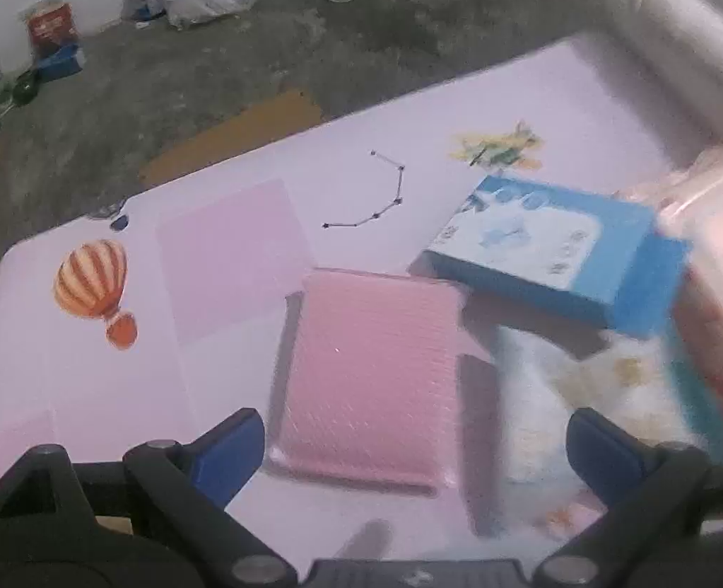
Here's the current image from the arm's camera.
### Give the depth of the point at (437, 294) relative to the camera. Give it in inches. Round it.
Somewhere near 11 in.

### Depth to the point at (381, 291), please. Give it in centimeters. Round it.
It's 28 cm away.

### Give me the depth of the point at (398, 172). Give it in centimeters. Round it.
Roughly 34 cm.

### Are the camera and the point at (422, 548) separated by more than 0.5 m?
no

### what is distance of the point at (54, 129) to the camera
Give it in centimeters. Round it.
Around 114 cm.

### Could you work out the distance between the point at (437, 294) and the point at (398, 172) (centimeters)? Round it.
~10 cm

